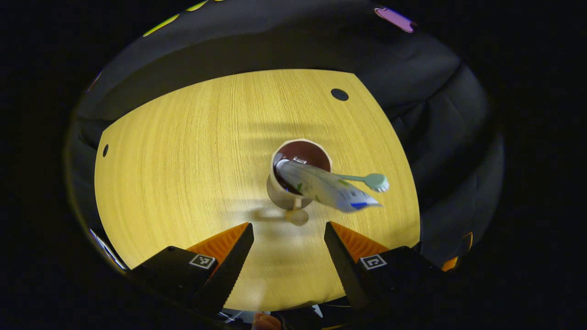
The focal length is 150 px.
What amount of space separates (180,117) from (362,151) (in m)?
0.52

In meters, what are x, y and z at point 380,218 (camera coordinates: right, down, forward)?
(0.233, 0.152, 0.311)

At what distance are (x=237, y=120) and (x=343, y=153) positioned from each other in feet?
0.93

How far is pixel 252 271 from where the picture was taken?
22.4cm

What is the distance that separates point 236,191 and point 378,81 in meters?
0.59

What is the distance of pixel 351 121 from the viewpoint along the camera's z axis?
1.248ft

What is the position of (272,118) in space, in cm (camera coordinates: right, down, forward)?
(-4.7, -14.0, 34.6)

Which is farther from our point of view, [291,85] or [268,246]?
[291,85]

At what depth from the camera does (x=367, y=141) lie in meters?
0.38

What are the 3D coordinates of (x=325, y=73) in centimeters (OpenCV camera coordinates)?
(11.4, -35.6, 38.5)

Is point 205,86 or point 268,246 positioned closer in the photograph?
point 268,246

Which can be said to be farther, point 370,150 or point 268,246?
point 370,150

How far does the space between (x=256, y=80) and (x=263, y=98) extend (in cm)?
8.0

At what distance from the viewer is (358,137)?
375 mm

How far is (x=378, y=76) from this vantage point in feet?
1.13

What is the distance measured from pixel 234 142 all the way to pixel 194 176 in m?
0.13

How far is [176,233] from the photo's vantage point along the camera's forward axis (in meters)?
0.21

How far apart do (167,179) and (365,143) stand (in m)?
0.54

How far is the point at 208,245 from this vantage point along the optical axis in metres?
0.09

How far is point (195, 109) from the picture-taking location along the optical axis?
1.025 feet

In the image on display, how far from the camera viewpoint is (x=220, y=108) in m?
0.33
